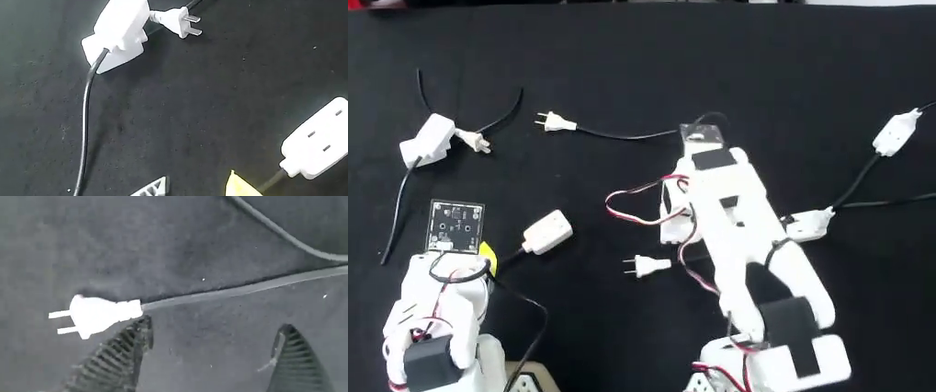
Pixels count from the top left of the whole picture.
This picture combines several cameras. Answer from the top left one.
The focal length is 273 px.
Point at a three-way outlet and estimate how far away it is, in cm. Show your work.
Pixel: (329, 137)
Endpoints: (308, 119), (339, 160)
Apparent span = sqrt((339 - 308)**2 + (160 - 119)**2) = 51 px
Physical span ~ 2.8 cm
Depth = focal length * physical span / apparent span = 273 * 2.8 / 51 = 15.0 cm
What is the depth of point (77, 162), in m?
0.204
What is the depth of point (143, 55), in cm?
22.0
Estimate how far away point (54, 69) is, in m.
0.239
